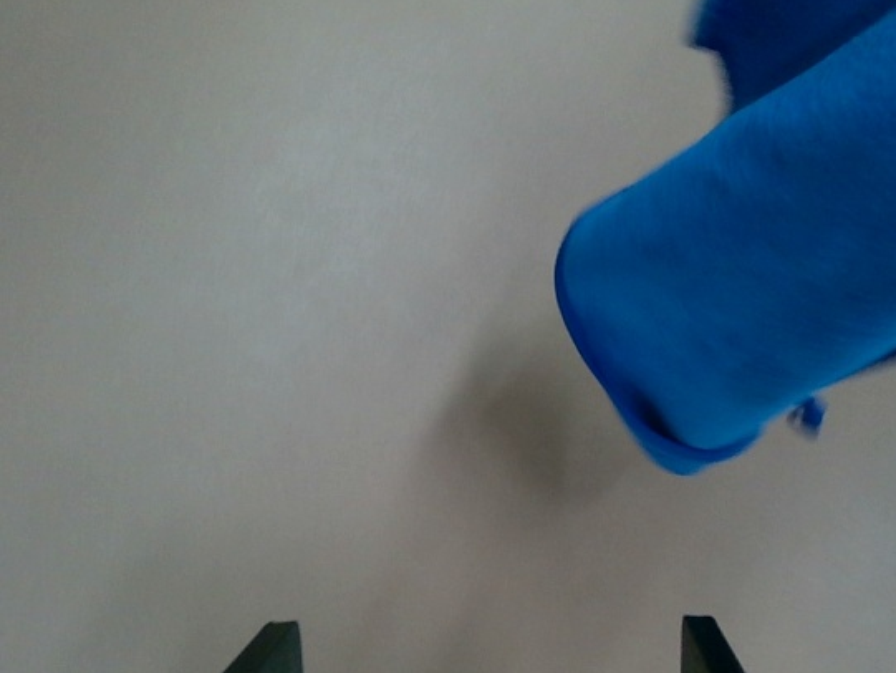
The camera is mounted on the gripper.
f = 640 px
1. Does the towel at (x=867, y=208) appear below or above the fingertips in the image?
The towel at (x=867, y=208) appears above the fingertips in the image.
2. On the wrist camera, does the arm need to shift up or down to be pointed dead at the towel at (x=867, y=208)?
Up, in its own frame.
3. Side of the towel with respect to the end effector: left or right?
I'm going with right.
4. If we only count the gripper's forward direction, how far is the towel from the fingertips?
0.6 centimeters.
